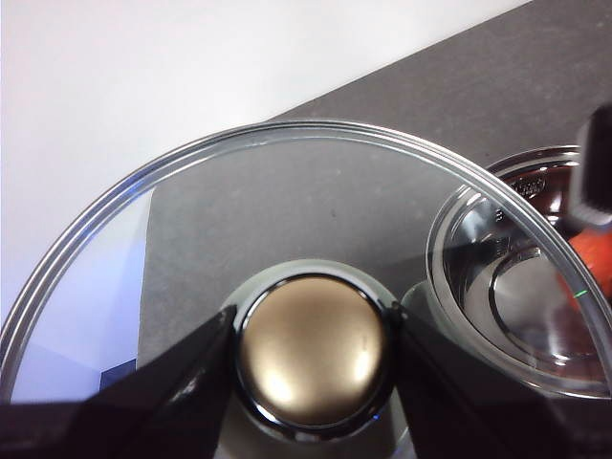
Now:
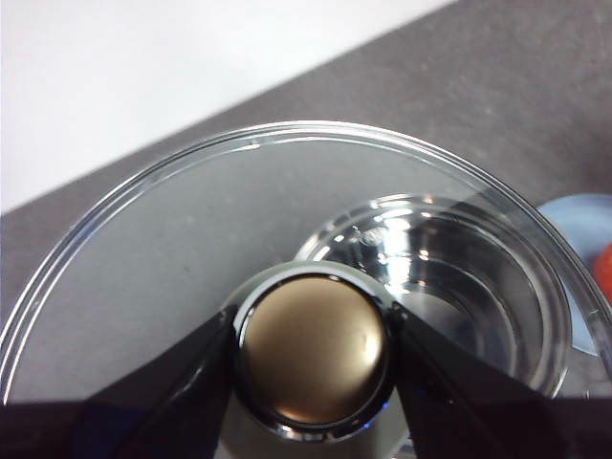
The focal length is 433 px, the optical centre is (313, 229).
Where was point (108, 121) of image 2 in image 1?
[274, 77]
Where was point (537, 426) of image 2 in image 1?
on the gripper
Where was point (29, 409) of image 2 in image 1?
on the gripper
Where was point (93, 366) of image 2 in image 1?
hidden
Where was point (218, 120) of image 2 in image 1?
[369, 79]
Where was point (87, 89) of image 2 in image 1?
[261, 46]
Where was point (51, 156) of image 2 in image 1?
[225, 106]
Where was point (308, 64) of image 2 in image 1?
[467, 24]
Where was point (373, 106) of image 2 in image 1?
[535, 66]
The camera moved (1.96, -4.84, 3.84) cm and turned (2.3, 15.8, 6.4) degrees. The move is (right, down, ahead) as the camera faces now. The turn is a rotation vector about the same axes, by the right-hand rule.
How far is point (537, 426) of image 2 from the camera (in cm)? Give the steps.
Match in image 1: it moves with the camera, so can't triangulate
Depth ≈ 5.7 cm
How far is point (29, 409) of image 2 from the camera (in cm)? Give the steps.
Match in image 1: it moves with the camera, so can't triangulate
Depth ≈ 5.5 cm
